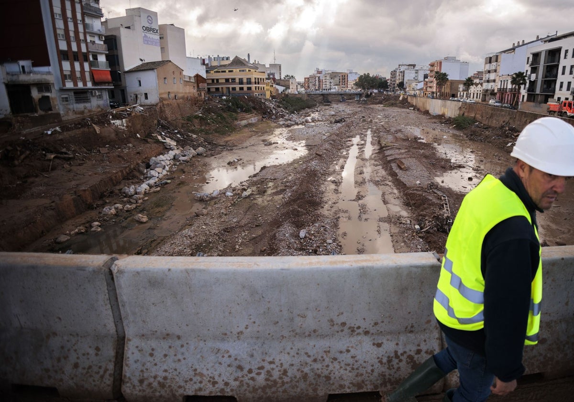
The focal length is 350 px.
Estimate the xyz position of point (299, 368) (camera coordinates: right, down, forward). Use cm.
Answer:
(9, 126, 261)

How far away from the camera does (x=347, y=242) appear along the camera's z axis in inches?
434

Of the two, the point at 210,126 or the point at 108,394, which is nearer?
the point at 108,394

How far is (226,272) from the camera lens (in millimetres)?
2484

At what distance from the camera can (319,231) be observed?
11125mm

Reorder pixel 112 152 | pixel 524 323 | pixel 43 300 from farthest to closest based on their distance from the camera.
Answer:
pixel 112 152, pixel 43 300, pixel 524 323

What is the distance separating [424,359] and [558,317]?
44.4 inches

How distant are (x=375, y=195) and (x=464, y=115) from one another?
29.5 m

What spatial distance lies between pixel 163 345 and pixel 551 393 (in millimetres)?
3047

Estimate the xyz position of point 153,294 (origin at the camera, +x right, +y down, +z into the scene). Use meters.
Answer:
(-0.97, 0.68, 2.52)

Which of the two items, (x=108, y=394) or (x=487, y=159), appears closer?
(x=108, y=394)

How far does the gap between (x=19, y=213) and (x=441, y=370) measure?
14282 mm

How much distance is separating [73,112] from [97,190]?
607 inches

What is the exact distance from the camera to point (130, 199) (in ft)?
50.3

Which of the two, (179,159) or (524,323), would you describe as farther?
(179,159)

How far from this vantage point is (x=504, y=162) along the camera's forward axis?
851 inches

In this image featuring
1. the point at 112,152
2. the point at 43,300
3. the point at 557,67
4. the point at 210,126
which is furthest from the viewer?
the point at 557,67

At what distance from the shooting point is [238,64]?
2559 inches

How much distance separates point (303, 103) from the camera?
73312mm

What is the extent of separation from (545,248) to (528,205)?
1.33 m

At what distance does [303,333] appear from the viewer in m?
2.59

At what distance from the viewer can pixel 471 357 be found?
1.93 metres

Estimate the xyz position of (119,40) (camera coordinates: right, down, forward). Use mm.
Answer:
(-17548, -16845, 36250)
